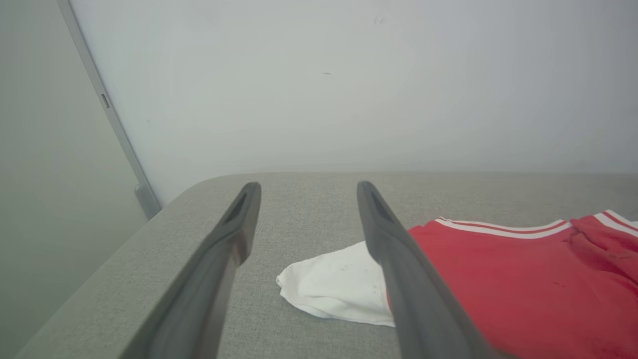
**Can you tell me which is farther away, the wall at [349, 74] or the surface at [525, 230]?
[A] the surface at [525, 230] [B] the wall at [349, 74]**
B

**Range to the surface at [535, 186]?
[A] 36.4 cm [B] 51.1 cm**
A

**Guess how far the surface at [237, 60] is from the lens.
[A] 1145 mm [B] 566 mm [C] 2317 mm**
B

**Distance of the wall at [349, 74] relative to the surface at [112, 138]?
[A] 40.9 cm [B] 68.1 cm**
B

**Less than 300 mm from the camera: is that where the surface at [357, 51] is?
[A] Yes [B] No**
B

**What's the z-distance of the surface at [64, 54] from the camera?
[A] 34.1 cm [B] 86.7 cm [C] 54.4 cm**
C

